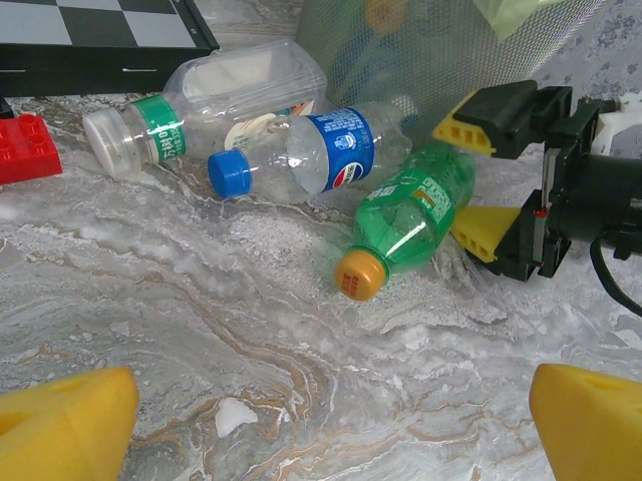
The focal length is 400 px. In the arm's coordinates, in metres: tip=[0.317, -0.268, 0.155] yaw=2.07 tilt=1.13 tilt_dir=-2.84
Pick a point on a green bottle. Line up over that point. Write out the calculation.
Green bottle: at (411, 215)
Spot straight below the gripper: (229, 463)
Gap right in the image ~ 0.085 m
Gap up in the image ~ 0.138 m
Image right, in the arm's axes = (cos(yaw), sin(yaw)) = (cos(2.07), sin(2.07)) = (-0.479, 0.878)
Image up, in the arm's axes = (-sin(yaw), cos(yaw)) = (-0.878, -0.479)
Move = gap right * image right + gap up * image up = 0.085 * (-0.479, 0.878) + 0.138 * (-0.878, -0.479) = (-0.162, 0.009) m
Target = tip + move = (0.317, -0.268) + (-0.162, 0.009) = (0.155, -0.259) m
Length of the move = sqrt((-0.162)**2 + 0.009**2) = 0.162 m
Lined up to begin with (within 0.02 m)? 0.162 >= 0.02, so no
